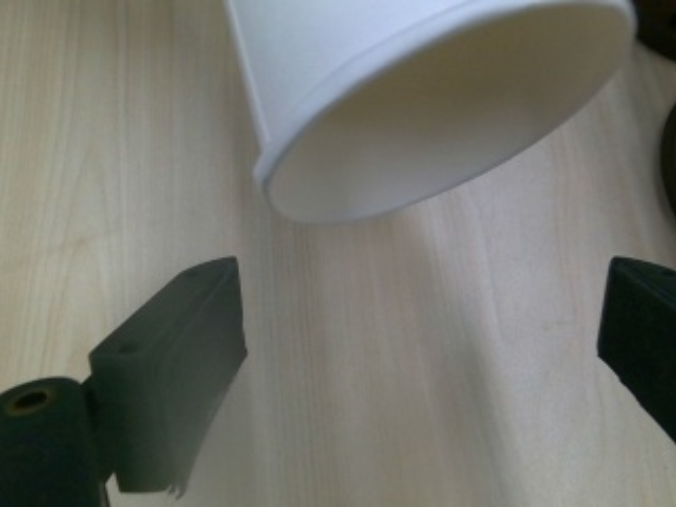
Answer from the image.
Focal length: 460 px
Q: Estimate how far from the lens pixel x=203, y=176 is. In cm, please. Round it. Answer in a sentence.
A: The distance between the camera and pixel x=203, y=176 comes out to 20 cm.
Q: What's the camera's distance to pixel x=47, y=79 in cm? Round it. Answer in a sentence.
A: The camera sees pixel x=47, y=79 at a depth of 22 cm.
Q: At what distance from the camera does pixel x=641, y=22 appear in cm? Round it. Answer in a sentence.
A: Pixel x=641, y=22 lies at roughly 18 cm from the camera.
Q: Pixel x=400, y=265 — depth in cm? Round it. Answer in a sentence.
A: From where the picture was taken, pixel x=400, y=265 is about 18 cm away.
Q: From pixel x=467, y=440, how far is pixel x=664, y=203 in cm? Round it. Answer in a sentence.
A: The 3D distance between pixel x=467, y=440 and pixel x=664, y=203 comes to 12 cm.
